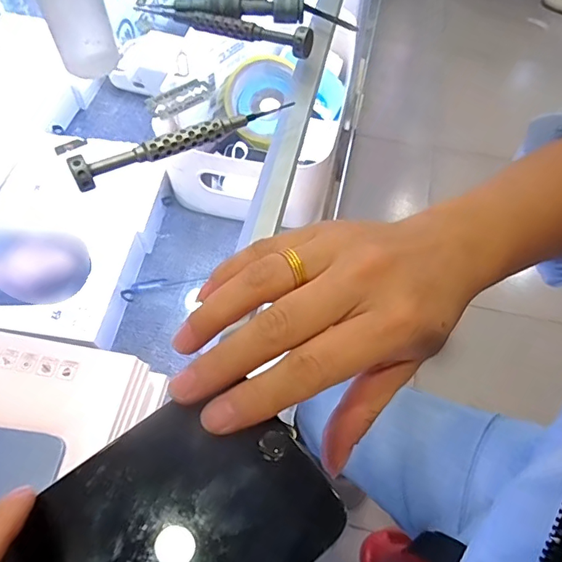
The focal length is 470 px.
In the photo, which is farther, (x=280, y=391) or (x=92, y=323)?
(x=92, y=323)

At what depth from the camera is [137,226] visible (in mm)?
518

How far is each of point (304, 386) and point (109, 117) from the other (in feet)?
2.037

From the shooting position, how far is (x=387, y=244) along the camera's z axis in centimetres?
19.4

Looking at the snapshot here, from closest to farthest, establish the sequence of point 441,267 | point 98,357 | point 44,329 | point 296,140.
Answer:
point 441,267
point 296,140
point 98,357
point 44,329

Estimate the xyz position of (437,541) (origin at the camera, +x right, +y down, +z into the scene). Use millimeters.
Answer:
(153, 255, 460)

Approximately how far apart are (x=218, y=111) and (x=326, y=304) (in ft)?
1.453

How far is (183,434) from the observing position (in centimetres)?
17.4

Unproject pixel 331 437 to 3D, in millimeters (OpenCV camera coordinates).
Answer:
(21, 63, 191)

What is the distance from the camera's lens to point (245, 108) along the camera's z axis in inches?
21.81

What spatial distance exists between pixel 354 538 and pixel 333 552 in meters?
0.062

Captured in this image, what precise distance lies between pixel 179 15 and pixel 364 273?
9.69 inches

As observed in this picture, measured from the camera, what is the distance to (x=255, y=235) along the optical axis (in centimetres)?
26.4

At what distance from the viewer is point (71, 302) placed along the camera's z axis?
1.529 feet

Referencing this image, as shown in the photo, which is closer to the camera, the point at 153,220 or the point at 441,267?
the point at 441,267

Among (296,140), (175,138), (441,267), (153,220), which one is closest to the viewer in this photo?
(441,267)

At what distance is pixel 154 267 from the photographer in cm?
54.6

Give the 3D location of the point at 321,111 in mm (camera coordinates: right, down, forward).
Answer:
(54, -228, 632)

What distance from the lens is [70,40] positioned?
0.272 metres

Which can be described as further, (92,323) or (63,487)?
(92,323)

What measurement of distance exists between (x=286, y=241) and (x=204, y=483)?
0.100m

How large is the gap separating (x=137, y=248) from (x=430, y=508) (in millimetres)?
429

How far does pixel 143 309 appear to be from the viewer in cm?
51.2
